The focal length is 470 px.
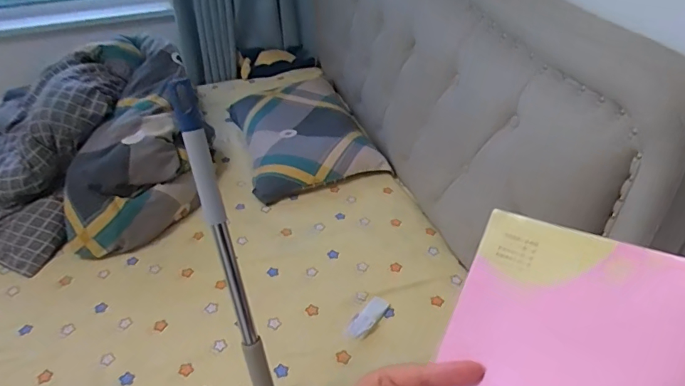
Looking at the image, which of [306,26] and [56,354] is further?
[306,26]

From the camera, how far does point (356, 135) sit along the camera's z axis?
5.009 ft

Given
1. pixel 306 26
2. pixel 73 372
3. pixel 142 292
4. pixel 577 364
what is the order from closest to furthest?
pixel 577 364
pixel 73 372
pixel 142 292
pixel 306 26

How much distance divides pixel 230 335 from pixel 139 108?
69.1cm

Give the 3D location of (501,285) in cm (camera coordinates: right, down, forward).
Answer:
(12.2, 7.0, 36.1)

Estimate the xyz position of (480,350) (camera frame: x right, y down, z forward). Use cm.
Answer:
(10.5, 11.9, 35.8)

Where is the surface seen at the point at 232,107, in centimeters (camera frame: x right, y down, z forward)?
(-44.3, -34.6, 190.2)

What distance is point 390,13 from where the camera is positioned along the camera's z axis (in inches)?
49.59

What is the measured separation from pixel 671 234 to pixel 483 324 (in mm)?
526

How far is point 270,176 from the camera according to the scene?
1472 mm

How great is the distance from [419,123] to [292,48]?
4.515 ft

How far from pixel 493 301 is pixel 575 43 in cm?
61.5

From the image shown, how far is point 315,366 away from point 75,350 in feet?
1.72

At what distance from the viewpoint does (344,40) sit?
5.739 feet

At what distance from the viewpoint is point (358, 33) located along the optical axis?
61.61 inches

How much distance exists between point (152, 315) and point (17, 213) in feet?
1.37

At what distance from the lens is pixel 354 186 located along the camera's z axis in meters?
1.49

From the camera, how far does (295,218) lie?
1.40 m

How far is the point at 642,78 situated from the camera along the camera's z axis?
0.67m

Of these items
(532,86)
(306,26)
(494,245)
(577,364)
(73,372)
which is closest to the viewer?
(577,364)

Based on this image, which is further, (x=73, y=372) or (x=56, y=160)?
(x=56, y=160)

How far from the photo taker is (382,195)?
4.767 ft

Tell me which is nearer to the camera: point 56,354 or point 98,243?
point 56,354
